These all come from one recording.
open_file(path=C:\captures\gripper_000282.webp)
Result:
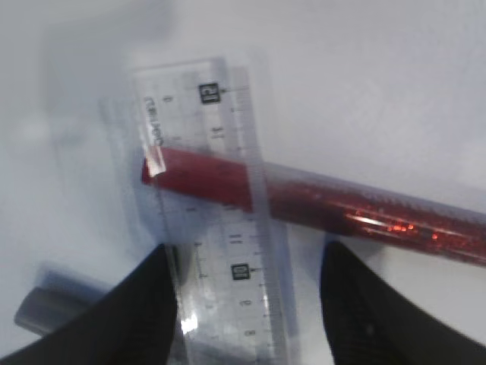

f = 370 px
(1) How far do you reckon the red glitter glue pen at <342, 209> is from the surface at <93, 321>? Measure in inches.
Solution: 2.7
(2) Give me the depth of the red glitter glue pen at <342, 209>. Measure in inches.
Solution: 4.1
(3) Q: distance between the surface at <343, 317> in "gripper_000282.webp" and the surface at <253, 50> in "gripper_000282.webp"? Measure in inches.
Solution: 2.9
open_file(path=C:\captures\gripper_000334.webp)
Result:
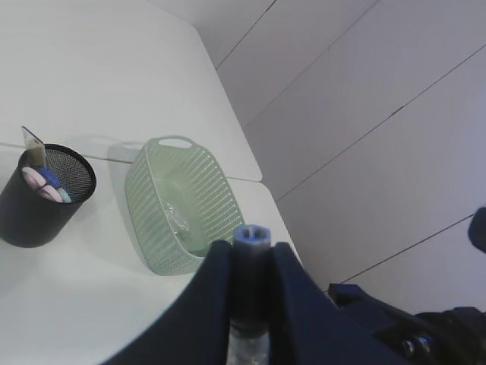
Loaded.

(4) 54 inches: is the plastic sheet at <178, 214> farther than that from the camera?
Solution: No.
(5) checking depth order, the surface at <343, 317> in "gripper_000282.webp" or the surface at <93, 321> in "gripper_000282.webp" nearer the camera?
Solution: surface at <93, 321> in "gripper_000282.webp"
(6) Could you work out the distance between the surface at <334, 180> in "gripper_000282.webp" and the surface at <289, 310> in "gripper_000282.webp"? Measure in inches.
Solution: 1.8
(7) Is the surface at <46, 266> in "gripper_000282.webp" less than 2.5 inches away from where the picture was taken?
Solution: No.
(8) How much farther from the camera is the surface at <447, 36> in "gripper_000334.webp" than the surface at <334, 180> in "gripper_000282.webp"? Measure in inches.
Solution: 43.0
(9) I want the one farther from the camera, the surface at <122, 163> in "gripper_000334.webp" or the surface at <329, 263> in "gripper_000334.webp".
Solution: surface at <329, 263> in "gripper_000334.webp"
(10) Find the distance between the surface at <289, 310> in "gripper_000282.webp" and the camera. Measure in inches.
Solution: 4.7
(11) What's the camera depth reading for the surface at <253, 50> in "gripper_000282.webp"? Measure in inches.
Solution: 3.9
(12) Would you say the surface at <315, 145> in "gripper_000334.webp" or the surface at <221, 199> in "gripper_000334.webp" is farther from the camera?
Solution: surface at <315, 145> in "gripper_000334.webp"
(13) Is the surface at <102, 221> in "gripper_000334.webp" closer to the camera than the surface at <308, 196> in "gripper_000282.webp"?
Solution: No.
